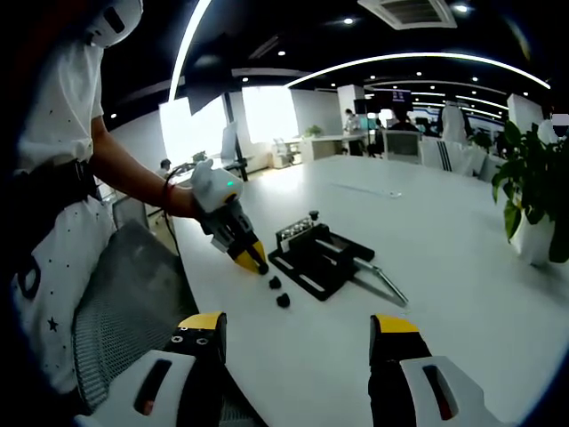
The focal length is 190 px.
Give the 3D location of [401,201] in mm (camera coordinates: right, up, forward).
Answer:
(327, 73, 497)

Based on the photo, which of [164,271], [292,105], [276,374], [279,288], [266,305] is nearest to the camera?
[276,374]

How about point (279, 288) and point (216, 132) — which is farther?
point (216, 132)

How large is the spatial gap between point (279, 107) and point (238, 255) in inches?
207.42

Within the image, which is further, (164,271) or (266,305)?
(164,271)

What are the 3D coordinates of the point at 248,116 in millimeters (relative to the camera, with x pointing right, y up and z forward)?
(-1100, 2769, 4116)

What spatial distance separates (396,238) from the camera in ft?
1.141

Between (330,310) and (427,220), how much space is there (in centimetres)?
34.6

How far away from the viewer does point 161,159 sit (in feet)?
10.976

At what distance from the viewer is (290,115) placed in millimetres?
4649

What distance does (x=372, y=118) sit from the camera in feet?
10.506

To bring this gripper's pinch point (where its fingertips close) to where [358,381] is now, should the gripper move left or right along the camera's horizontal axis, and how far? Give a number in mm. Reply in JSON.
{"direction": "right", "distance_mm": 67}

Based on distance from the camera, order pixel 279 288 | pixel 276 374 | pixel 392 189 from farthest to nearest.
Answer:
pixel 392 189 → pixel 279 288 → pixel 276 374

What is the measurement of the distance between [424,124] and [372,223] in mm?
5841

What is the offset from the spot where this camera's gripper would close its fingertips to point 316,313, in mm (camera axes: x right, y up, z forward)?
(29, -58, 111)

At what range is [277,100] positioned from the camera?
14.190 ft

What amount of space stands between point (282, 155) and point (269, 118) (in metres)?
1.233

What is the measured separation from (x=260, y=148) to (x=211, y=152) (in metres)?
1.278

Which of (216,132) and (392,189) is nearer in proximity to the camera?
(392,189)

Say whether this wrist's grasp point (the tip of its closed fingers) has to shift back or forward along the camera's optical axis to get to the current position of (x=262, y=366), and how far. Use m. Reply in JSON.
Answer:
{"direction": "forward", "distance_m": 0.049}

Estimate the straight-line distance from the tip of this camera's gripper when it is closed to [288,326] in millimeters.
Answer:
123

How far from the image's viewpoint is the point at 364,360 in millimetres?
162

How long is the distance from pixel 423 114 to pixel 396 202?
5.892 m

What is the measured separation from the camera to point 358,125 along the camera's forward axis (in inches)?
135.69

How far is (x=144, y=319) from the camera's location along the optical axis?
0.547 ft

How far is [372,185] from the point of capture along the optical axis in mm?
649

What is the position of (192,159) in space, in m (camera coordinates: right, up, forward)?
(-1.761, 1.169, 2.871)
